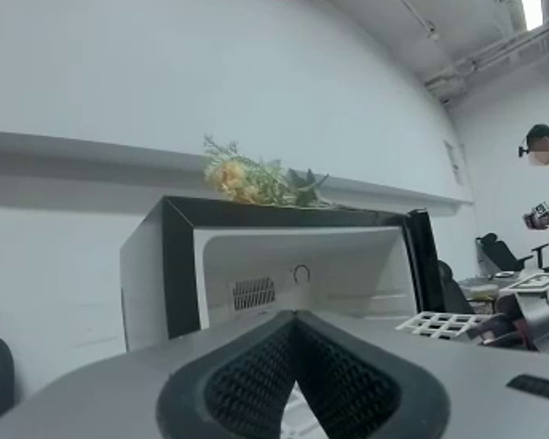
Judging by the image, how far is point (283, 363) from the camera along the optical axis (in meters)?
0.10

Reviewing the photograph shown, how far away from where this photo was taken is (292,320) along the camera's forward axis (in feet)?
0.34

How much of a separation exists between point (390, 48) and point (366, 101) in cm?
125.3

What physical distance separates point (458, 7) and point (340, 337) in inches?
118.63

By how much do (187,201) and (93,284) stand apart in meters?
0.62

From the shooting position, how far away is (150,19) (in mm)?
662

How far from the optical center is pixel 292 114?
0.97m

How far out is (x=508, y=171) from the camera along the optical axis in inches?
87.31

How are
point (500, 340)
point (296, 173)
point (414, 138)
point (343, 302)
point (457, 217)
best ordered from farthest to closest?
point (457, 217)
point (414, 138)
point (343, 302)
point (296, 173)
point (500, 340)

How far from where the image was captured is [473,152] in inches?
100.92

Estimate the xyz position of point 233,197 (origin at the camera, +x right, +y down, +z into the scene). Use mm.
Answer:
(-47, -25, 277)

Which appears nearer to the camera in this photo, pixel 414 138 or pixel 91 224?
pixel 91 224

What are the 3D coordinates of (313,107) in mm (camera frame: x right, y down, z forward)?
(182, -534, 1060)

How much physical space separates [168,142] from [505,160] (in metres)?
3.66

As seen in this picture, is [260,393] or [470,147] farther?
[470,147]

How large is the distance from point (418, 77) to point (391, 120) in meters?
1.54

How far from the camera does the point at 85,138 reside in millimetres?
521

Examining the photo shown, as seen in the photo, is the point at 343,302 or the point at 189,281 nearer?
the point at 189,281

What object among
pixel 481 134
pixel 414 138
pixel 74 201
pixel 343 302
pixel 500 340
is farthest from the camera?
pixel 481 134

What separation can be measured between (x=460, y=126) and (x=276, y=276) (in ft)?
12.10

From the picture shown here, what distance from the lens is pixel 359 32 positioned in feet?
5.39

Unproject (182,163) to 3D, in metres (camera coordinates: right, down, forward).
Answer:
(-0.292, -0.172, 0.730)

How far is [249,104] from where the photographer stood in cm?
85.1
